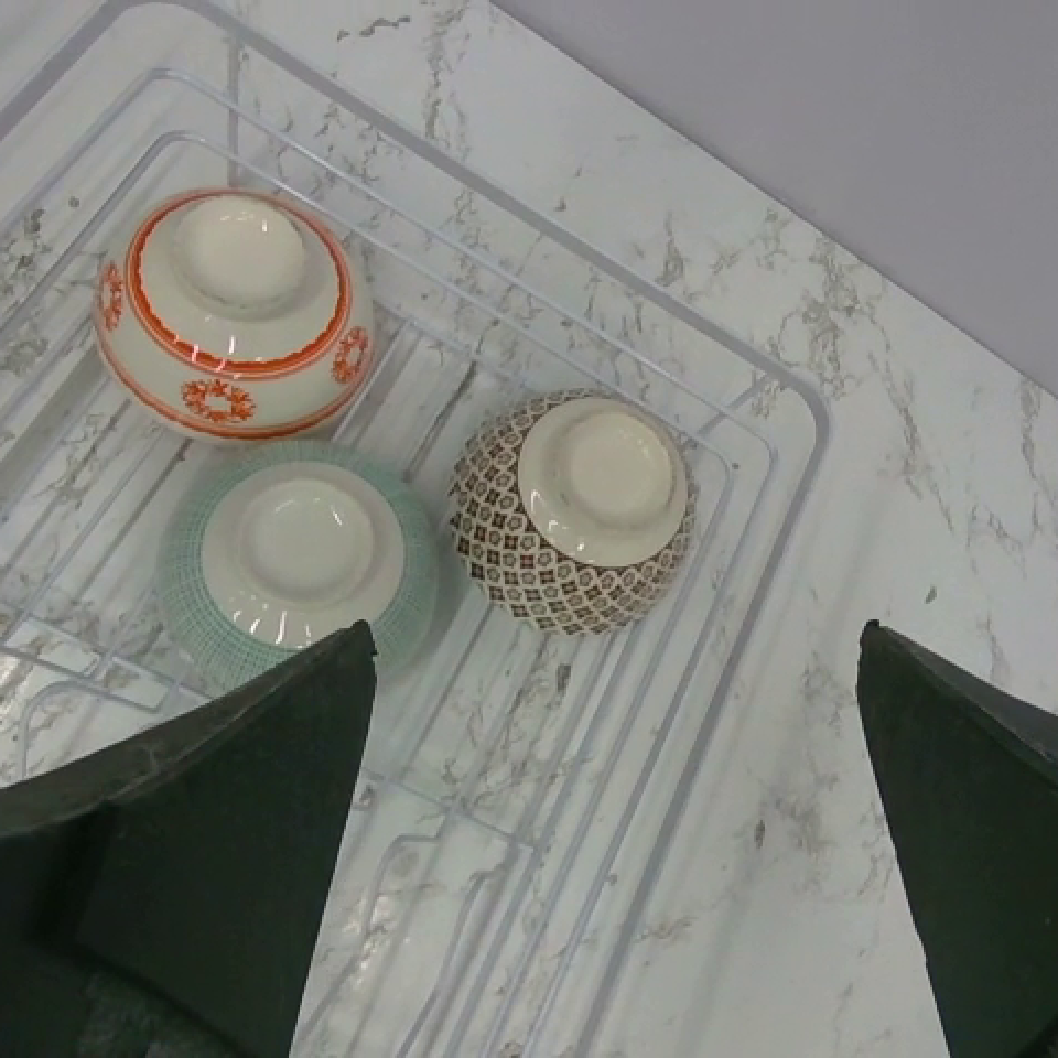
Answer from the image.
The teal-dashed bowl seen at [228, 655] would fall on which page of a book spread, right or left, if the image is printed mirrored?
right
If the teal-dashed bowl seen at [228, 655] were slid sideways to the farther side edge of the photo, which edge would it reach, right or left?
right
